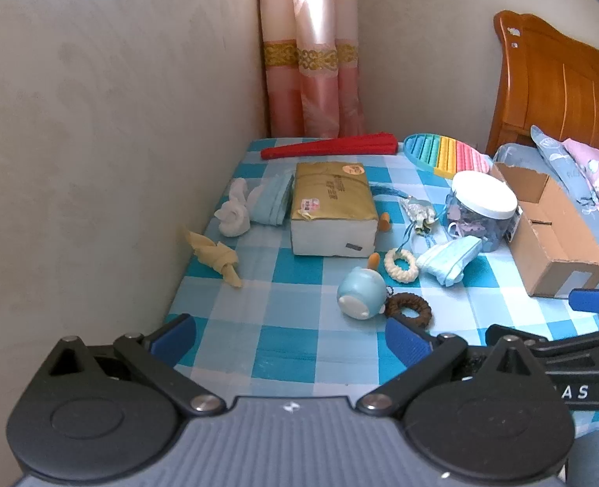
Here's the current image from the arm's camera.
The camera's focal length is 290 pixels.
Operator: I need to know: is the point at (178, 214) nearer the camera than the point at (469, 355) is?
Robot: no
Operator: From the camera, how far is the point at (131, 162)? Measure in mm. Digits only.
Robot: 222
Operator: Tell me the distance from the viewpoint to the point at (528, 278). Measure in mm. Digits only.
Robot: 281
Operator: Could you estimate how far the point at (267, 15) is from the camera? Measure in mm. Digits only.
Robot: 544
